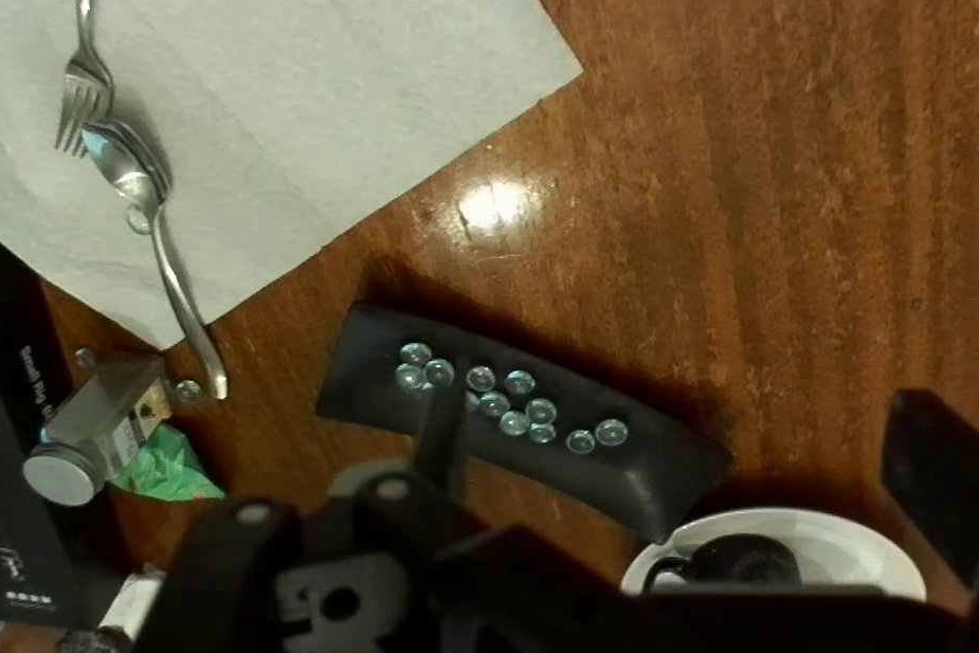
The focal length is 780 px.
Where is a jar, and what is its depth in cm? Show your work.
Position in the image: (113, 407)
Endpoints: (69, 398), (134, 458)
Apparent size = sqrt((134 - 69)^2 + (458 - 398)^2) = 88 px
Actual size: about 5.5 cm
Distance = focal length * actual size / apparent size = 780 * 5.5 / 88 = 48.8 cm
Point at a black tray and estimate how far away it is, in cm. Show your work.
Position in the image: (627, 470)
Endpoints: (334, 350), (706, 493)
Apparent size = sqrt((706 - 334)^2 + (493 - 350)^2) = 399 px
Actual size: about 26.1 cm
Distance = focal length * actual size / apparent size = 780 * 26.1 / 399 = 51.0 cm
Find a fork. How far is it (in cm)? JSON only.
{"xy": [86, 67], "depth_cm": 41.7}
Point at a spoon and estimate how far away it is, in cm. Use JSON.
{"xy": [120, 165], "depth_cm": 43.7}
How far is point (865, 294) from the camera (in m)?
0.46
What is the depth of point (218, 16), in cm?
39.8
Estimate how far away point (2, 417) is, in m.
0.50
